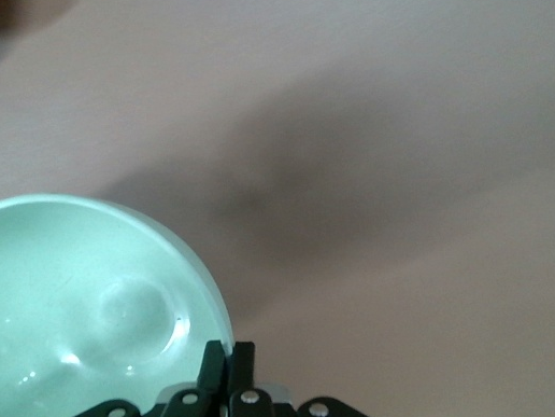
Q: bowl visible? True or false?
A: True.
